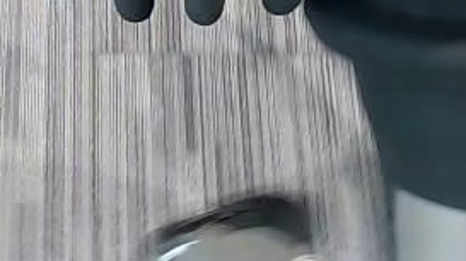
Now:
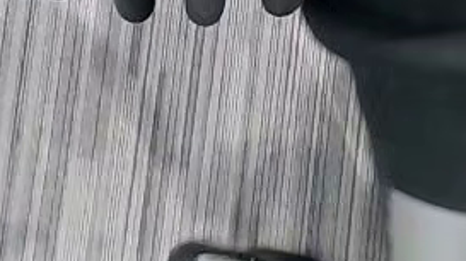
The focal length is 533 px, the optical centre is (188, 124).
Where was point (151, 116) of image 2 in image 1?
[217, 185]
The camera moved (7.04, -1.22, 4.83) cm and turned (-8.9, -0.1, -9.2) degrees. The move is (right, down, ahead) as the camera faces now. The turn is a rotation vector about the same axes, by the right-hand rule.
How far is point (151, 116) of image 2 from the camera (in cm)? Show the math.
Match in image 1: (217, 185)
Lens distortion: small
Without the rotation = (217, 185) rotated by (8.9, 0.1, 9.2) degrees = (214, 106)
Disparity in x = 214 - 151 = 63 px
Pixels from centre = 214 - 188 = 26 px
Depth = (focal length * move right - pixels from centre * move ahead) / disparity = (533 * 7.04 - 26 * 4.83) / 63 = (3752.32 - 125.58) / 63 = 3626.74 / 63 = 57.6 cm
